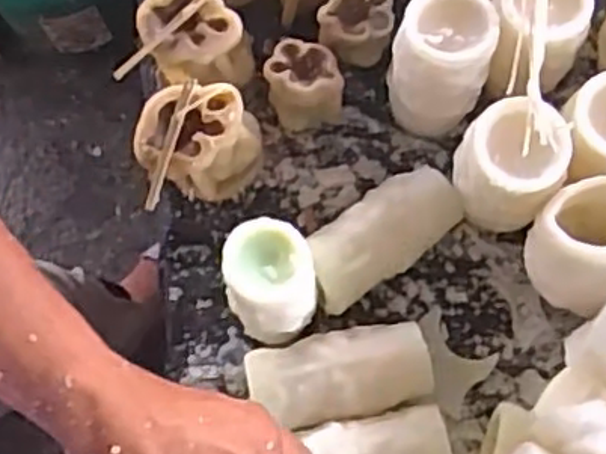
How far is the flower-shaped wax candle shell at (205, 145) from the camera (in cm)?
60.1
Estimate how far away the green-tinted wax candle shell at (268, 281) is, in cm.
54.7
